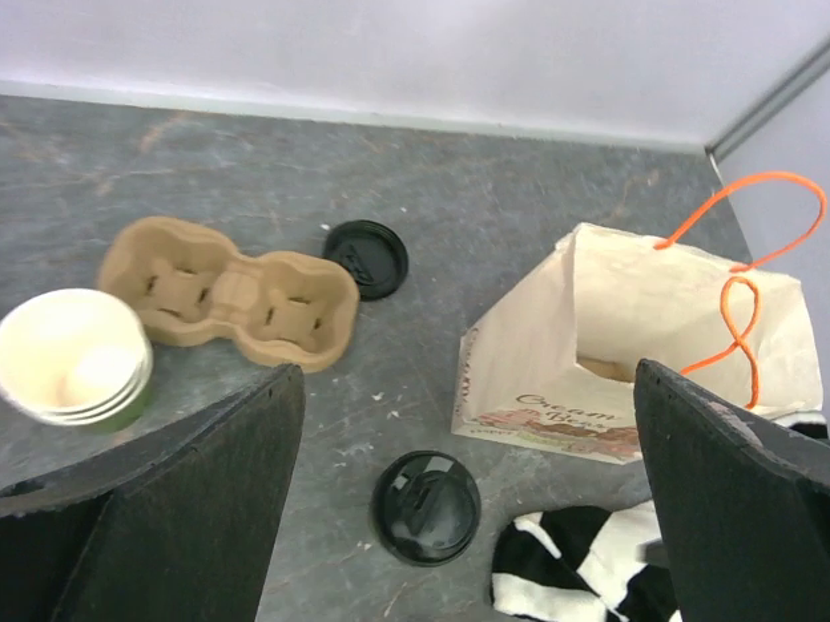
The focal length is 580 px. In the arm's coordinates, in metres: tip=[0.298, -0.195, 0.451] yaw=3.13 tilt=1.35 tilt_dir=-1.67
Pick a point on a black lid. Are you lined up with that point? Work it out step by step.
Black lid: pixel (424, 499)
Going straight down, the gripper lands at: (307, 526)
Gap right in the image ~ 0.077 m
Gap up in the image ~ 0.012 m
Image right, in the arm's axes = (cos(yaw), sin(yaw)) = (cos(3.13), sin(3.13)) = (-1.000, 0.012)
Image up, in the arm's axes = (-sin(yaw), cos(yaw)) = (-0.012, -1.000)
Move = gap right * image right + gap up * image up = 0.077 * (-1.000, 0.012) + 0.012 * (-0.012, -1.000) = (-0.077, -0.011) m
Goal = tip + move = (0.298, -0.195) + (-0.077, -0.011) = (0.221, -0.206) m
Distance to move = sqrt((-0.077)**2 + (-0.011)**2) = 0.078 m
Lined up (within 0.02 m)? 0.078 >= 0.02, so no
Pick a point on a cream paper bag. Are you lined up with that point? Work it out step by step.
Cream paper bag: pixel (612, 306)
Going straight down, the gripper lands at: (307, 526)
Gap right in the image ~ 0.247 m
Gap up in the image ~ 0.190 m
Image right, in the arm's axes = (cos(yaw), sin(yaw)) = (cos(3.13), sin(3.13)) = (-1.000, 0.012)
Image up, in the arm's axes = (-sin(yaw), cos(yaw)) = (-0.012, -1.000)
Move = gap right * image right + gap up * image up = 0.247 * (-1.000, 0.012) + 0.190 * (-0.012, -1.000) = (-0.249, -0.187) m
Goal = tip + move = (0.298, -0.195) + (-0.249, -0.187) = (0.049, -0.382) m
Distance to move = sqrt((-0.249)**2 + (-0.187)**2) = 0.311 m
Lined up (within 0.02 m)? 0.311 >= 0.02, so no
